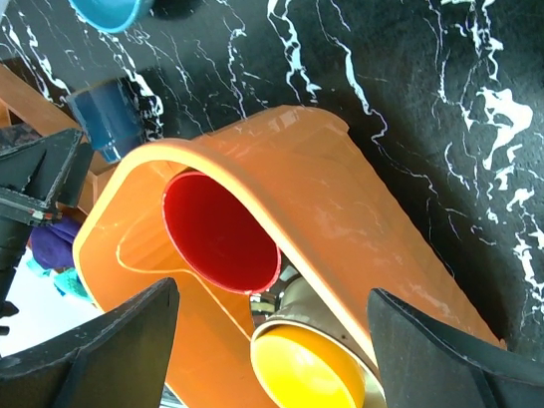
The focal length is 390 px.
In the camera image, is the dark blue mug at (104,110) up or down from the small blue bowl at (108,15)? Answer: down
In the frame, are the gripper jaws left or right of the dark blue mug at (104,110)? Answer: right
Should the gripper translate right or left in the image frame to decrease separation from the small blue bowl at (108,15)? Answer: left
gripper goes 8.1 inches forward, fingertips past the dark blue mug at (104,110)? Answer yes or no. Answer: no
